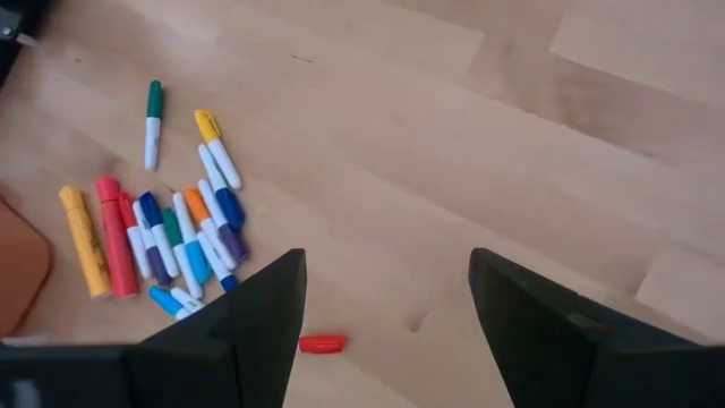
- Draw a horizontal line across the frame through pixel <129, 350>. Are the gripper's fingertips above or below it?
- In the frame, the gripper's fingertips are above pixel <129, 350>.
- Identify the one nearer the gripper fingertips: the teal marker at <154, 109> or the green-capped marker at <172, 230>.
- I'd say the green-capped marker.
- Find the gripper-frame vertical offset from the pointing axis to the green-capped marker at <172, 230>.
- Move the gripper 3.4 inches down.
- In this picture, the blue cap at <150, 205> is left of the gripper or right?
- Left, no doubt.
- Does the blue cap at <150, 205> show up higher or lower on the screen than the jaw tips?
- The blue cap at <150, 205> is higher in the image.
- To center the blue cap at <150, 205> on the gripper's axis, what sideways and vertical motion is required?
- You'd move 8.3 inches left and 2.6 inches down.
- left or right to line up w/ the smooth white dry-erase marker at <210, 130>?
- Left!
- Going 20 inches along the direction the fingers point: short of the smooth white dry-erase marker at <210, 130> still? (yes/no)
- No
